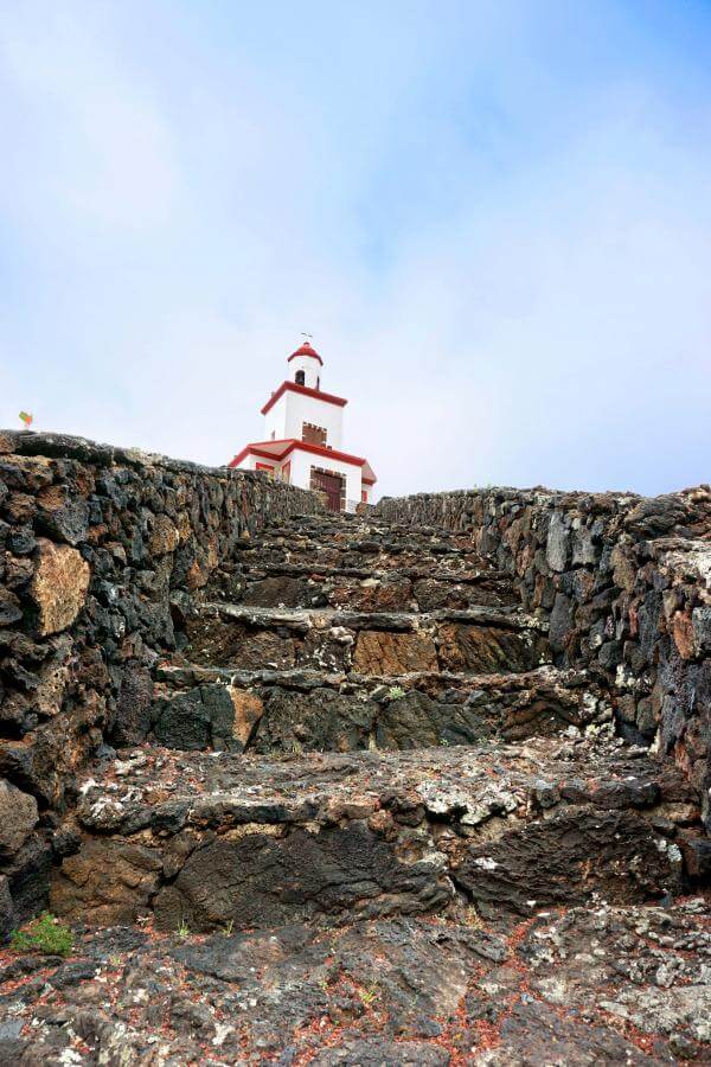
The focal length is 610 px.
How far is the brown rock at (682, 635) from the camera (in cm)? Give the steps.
Edges: (679, 610), (685, 660)
True span: about 27.2 cm
Span in the image = sqrt((685 - 679)^2 + (660 - 610)^2) = 50 px
Depth = focal length * true span / span in the image = 610 * 27.2 / 50 = 331.8 cm
